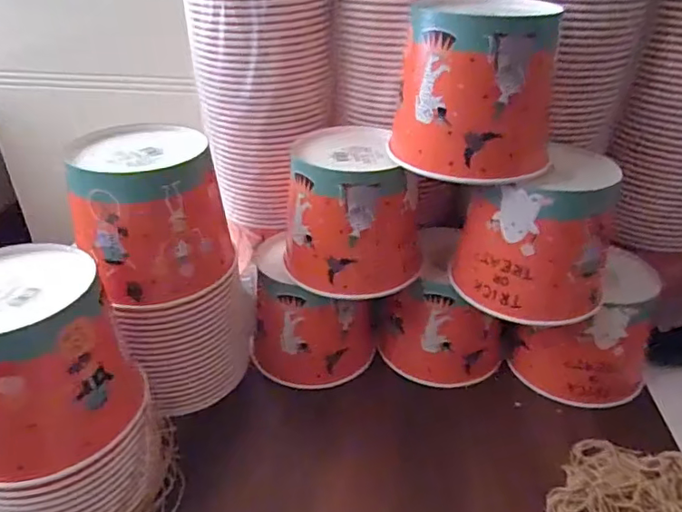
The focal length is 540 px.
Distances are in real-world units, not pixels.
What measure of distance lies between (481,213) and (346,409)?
0.879 feet

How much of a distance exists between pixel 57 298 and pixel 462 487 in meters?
0.413

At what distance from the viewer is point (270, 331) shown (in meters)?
0.650

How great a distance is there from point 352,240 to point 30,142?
72.5cm

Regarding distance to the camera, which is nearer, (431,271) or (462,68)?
(462,68)

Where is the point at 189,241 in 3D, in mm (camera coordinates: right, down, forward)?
(-147, -15, 528)

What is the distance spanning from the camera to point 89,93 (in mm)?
969

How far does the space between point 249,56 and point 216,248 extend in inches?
8.29

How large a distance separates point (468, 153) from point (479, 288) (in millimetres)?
145

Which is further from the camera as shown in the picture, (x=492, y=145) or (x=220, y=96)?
(x=220, y=96)

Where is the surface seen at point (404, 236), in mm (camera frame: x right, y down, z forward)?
(68, -21, 572)

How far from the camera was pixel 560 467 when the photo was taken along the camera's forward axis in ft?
1.813

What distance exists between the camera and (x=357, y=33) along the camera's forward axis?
593mm

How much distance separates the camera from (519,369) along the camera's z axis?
66.2cm

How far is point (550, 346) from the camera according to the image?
623mm

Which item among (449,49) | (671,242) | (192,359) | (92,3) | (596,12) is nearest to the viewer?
(449,49)

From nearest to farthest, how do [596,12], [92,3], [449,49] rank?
[449,49]
[596,12]
[92,3]

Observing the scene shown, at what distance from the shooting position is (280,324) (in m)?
0.636

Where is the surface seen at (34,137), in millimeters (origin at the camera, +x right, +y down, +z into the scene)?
(-543, -210, 966)

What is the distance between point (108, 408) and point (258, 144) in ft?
1.104

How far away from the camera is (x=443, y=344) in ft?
2.065

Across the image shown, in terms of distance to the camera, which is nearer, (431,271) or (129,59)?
(431,271)

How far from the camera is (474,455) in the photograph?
576 millimetres
